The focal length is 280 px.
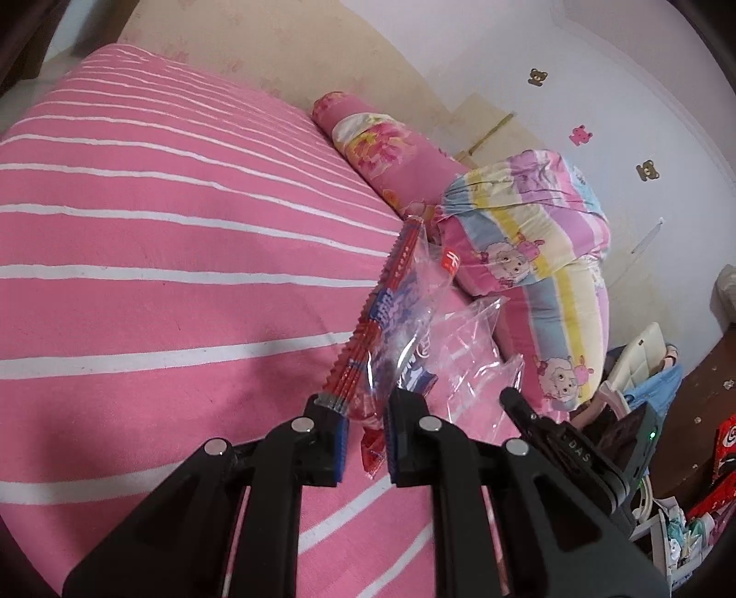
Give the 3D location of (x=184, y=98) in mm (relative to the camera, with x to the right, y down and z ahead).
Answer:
(-341, -381, 348)

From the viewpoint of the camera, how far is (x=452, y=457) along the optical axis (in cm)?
6.2

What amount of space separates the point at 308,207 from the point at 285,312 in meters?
0.210

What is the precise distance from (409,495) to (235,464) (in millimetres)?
187

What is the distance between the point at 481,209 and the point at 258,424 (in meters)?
0.531

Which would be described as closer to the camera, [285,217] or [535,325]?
[285,217]

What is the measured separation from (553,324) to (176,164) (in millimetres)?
658

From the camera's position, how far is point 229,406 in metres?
0.148

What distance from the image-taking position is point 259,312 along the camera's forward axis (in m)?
0.211

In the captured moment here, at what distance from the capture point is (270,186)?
0.347 m

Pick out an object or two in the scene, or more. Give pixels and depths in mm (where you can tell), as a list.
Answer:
- pink striped bed [161,276]: 162 mm
- rolled pink floral pillow [382,147]: 676 mm
- red box [727,442]
- folded cartoon-sheep quilt [543,258]: 464 mm

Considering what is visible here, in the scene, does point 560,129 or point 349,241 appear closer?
point 349,241

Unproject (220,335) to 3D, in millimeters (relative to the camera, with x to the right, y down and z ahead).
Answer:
(-98, 24, 173)

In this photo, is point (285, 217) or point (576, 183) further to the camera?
point (576, 183)

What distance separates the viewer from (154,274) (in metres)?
0.158

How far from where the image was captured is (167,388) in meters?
0.125

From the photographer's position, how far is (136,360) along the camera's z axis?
119 millimetres

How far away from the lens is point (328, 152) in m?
0.688
